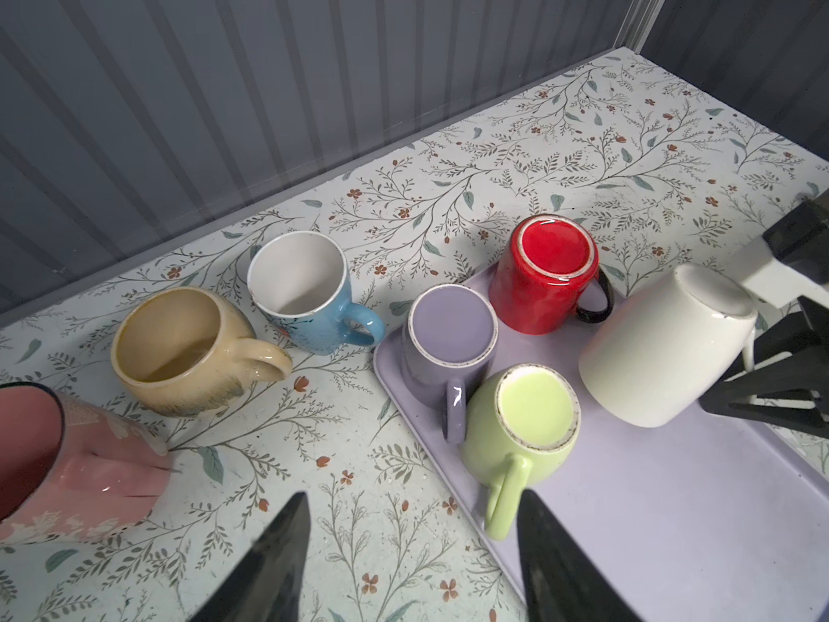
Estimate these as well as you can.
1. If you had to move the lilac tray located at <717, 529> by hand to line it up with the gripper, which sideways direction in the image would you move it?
left
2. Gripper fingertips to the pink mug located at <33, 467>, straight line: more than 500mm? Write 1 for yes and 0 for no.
0
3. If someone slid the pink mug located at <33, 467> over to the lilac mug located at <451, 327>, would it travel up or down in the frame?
up
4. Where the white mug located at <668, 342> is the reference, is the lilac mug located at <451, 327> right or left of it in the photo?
left
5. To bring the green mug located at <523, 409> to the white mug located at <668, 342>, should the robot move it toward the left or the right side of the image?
right
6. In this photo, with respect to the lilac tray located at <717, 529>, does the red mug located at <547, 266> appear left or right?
left
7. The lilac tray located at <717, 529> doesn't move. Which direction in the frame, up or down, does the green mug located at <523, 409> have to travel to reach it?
down
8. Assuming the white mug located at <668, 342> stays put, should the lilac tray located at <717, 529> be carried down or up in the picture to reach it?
up
